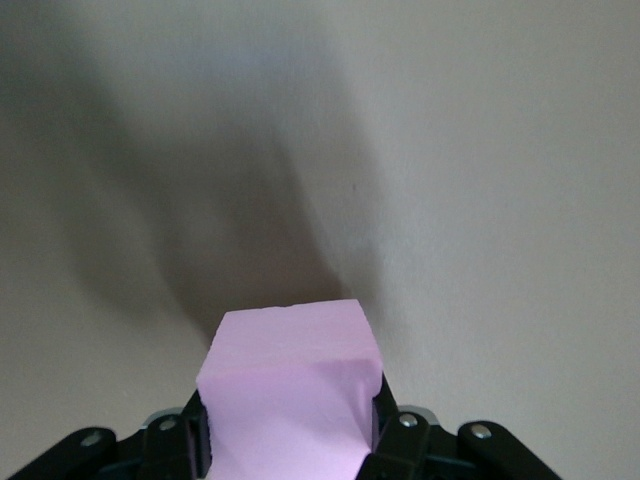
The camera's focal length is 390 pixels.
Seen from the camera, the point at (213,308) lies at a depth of 19.1 centimetres.
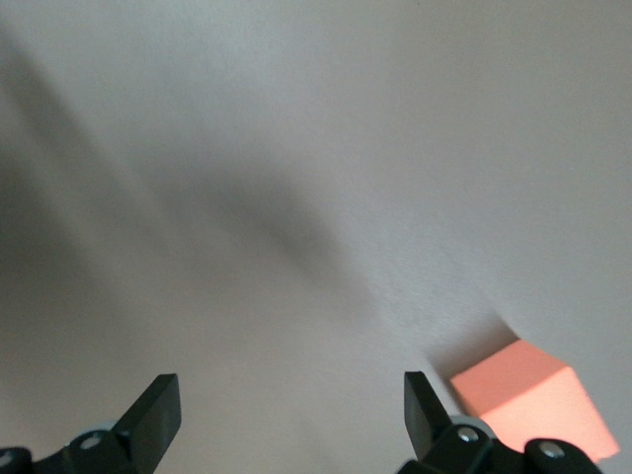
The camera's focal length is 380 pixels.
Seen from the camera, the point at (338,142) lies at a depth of 29.1 centimetres.
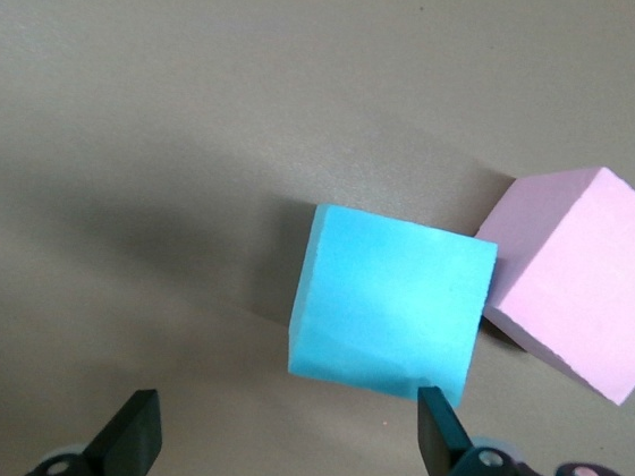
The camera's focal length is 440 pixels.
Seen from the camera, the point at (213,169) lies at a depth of 19.7 centimetres.
